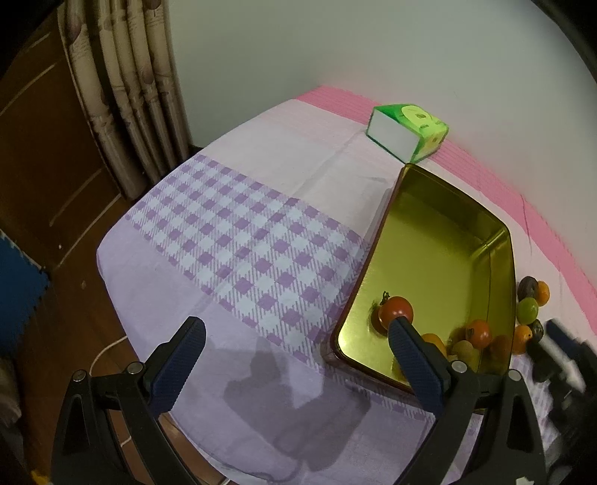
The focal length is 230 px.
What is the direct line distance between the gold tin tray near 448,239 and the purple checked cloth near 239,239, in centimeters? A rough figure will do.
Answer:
About 25 centimeters.
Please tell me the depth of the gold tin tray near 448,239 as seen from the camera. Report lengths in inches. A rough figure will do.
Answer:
About 10 inches.
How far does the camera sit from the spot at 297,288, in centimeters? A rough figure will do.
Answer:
About 20 centimeters.
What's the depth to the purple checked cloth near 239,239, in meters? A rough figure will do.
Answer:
About 0.23 meters.
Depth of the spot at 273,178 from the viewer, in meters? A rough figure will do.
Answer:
About 0.27 meters.
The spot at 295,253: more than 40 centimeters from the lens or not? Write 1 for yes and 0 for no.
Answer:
0
